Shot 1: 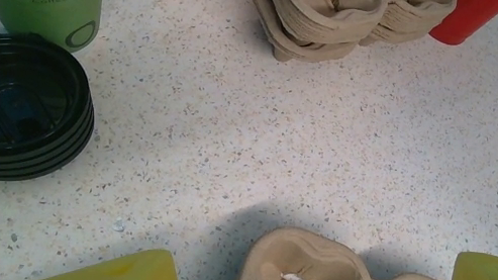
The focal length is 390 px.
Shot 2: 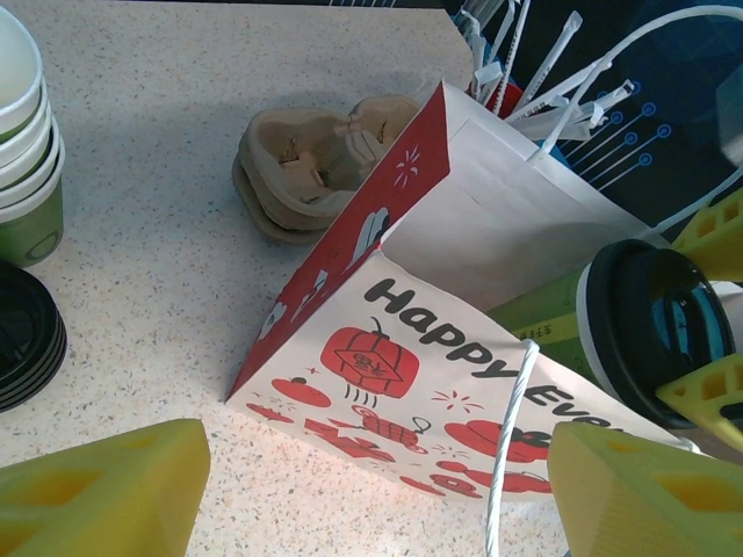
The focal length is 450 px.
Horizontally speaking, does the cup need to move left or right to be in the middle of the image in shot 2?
Right.
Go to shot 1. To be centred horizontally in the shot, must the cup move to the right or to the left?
Right.
